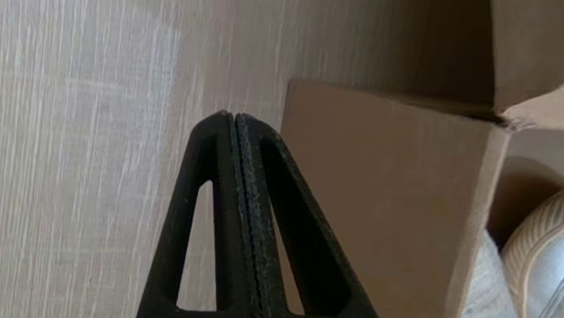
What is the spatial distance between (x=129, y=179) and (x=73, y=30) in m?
0.073

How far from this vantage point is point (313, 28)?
0.296 m

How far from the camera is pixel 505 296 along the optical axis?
0.283 meters

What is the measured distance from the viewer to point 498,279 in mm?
281

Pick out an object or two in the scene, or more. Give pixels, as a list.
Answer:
- shoebox [391,206]

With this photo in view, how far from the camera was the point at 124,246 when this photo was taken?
0.278 metres

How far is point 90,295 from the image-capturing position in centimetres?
27.6

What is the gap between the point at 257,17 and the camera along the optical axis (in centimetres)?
28.2

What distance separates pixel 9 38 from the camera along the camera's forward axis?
0.230 meters

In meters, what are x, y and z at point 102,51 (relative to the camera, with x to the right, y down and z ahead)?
(-0.079, -0.047, 0.251)

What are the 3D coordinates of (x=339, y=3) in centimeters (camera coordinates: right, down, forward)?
(2.6, -7.6, 29.9)

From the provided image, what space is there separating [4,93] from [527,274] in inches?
10.25

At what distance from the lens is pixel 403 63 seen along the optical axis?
0.321m
